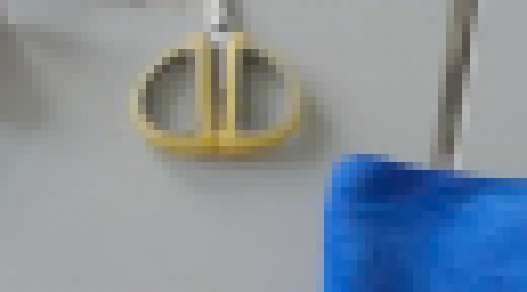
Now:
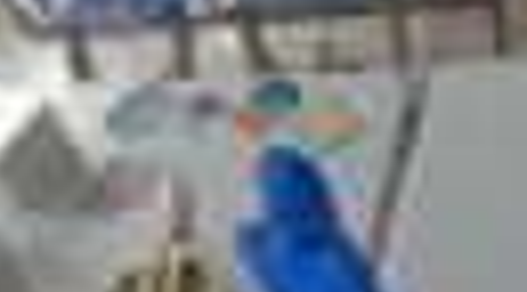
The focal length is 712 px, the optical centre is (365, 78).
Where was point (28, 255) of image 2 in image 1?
[32, 30]
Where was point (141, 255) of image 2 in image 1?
[189, 39]
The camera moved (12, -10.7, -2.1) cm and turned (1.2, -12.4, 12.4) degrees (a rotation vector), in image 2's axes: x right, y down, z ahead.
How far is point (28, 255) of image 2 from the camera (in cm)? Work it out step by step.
In image 1: (32, 30)
Lens distortion: too large to triangulate
Depth ≈ 43.0 cm
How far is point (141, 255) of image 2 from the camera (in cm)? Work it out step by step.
In image 1: (189, 39)
Lens distortion: too large to triangulate
Depth ≈ 41.3 cm
